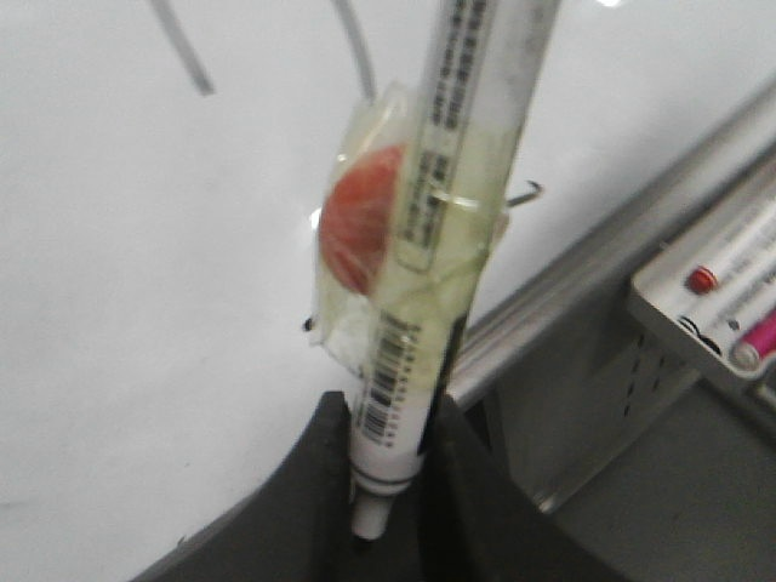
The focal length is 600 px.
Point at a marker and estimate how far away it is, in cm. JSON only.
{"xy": [489, 47], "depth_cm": 7.5}
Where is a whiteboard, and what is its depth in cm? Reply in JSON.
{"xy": [163, 378], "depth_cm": 17.4}
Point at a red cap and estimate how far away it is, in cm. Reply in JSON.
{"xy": [701, 281], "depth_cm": 37.9}
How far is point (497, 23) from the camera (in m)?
0.073
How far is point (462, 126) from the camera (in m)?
0.080
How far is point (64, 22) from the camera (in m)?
0.164
